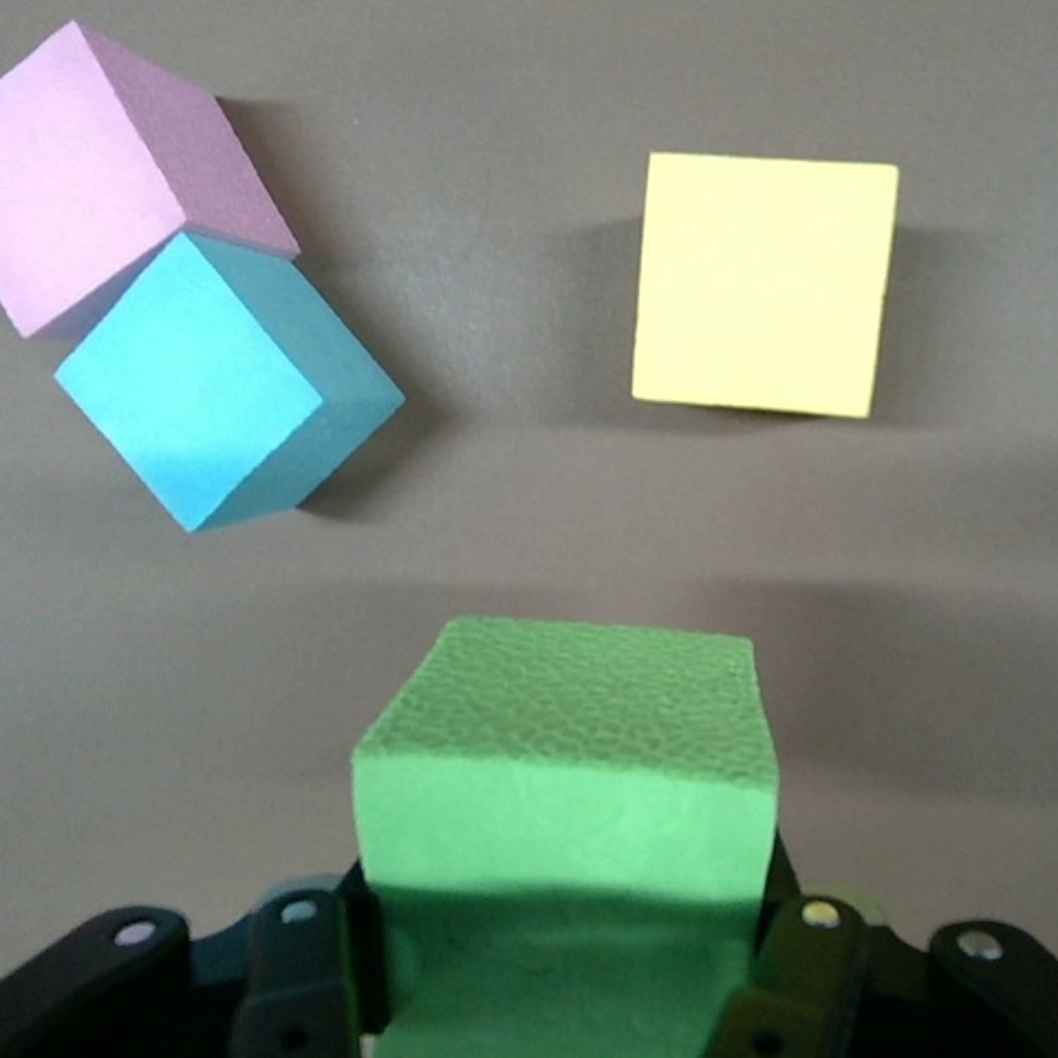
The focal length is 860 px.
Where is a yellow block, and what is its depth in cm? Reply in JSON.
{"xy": [765, 281], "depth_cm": 20.8}
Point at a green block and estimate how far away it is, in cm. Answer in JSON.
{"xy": [563, 772], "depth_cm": 11.8}
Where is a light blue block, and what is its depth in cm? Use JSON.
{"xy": [225, 382], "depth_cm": 23.6}
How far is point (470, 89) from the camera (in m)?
0.270
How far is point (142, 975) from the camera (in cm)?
10.1
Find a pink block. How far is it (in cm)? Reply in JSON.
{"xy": [93, 177], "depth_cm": 23.1}
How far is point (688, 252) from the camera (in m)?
0.209
